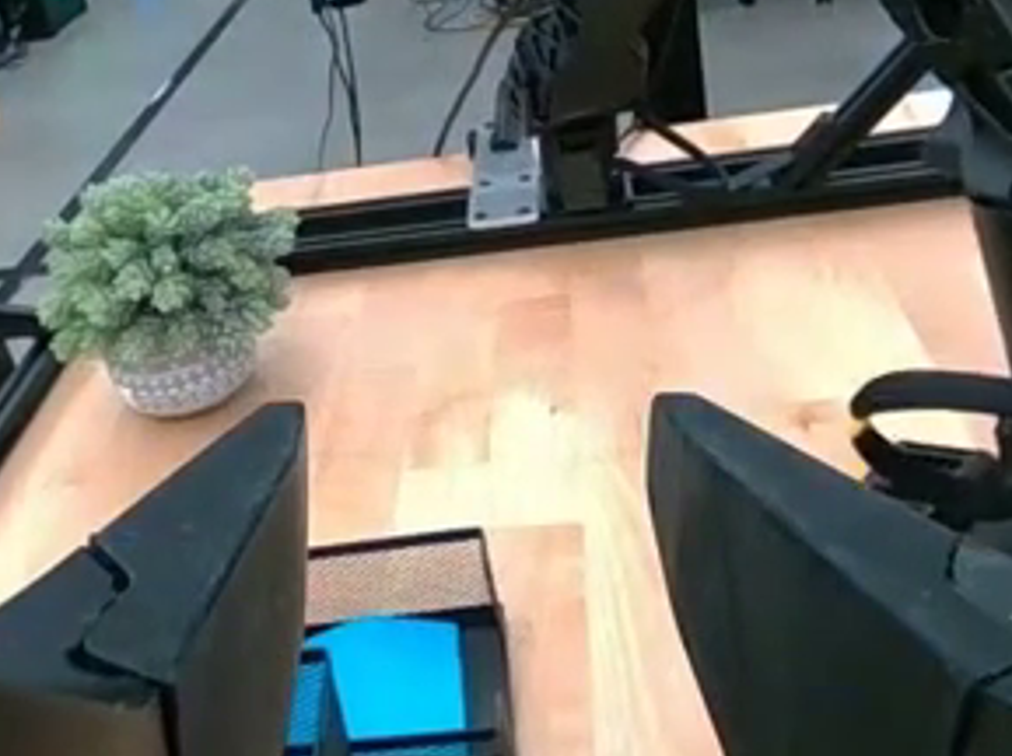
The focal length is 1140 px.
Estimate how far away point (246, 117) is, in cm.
383.8
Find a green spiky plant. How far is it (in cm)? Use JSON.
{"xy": [169, 281], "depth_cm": 63.4}
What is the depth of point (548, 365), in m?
0.671
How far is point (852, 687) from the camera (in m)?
0.069
